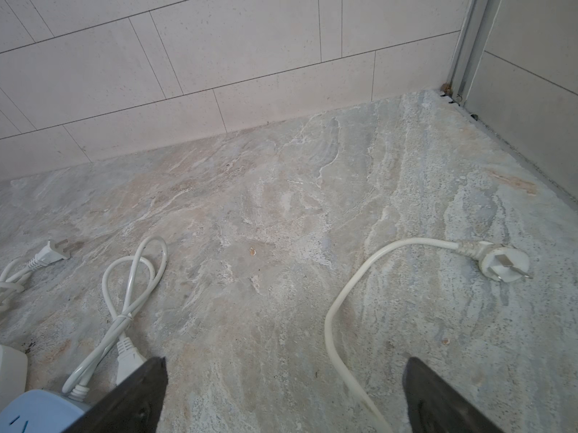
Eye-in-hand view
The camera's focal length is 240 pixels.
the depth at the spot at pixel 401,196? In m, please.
0.312 m
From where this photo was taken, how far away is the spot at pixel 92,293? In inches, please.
11.2 in
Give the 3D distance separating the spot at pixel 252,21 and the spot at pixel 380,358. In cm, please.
49.4 cm
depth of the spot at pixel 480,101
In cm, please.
46.9 cm
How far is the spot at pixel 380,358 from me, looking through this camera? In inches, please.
7.7 in
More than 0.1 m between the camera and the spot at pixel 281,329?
yes
